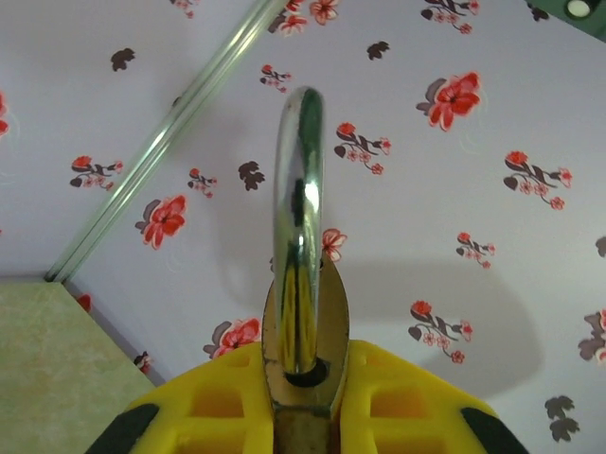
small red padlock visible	false
point column 203, row 151 depth value	72.8 centimeters
